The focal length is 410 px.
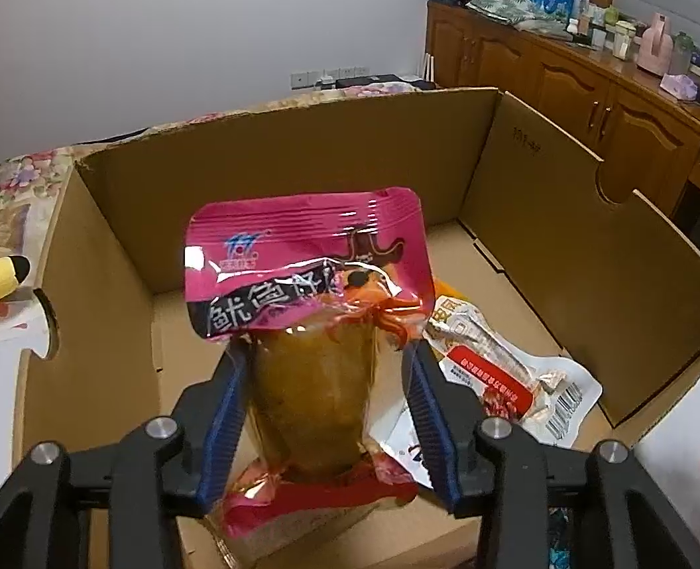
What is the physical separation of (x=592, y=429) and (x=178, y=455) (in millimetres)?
252

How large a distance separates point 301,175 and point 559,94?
145.1 cm

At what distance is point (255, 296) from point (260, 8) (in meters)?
1.894

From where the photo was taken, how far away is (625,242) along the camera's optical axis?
0.204m

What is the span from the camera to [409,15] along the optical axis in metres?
1.782

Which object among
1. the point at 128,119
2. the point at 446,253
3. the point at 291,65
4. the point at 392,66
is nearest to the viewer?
the point at 446,253

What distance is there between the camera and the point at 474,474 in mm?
72

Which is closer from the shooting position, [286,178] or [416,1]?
[286,178]

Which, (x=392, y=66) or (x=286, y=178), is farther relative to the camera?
(x=392, y=66)

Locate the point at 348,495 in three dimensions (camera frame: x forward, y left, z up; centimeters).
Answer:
(10.6, 0.0, -6.1)

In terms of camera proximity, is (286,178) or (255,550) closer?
(255,550)

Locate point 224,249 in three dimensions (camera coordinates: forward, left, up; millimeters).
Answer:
(127, 41, 11)

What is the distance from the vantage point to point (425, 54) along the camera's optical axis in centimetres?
196.0

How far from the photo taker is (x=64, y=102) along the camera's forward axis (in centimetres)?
140.0

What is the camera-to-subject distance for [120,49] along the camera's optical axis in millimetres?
1362

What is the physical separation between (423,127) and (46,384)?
0.272 metres

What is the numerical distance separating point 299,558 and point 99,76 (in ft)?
6.428

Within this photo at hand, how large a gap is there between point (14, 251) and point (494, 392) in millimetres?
911

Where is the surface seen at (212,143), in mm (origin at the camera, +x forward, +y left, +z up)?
(225, 83, 84)

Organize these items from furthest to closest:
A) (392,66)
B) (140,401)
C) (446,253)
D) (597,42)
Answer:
1. (392,66)
2. (597,42)
3. (446,253)
4. (140,401)

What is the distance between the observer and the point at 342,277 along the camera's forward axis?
122 millimetres

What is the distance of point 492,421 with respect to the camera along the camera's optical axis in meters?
0.081

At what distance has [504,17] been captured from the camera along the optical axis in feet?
4.398
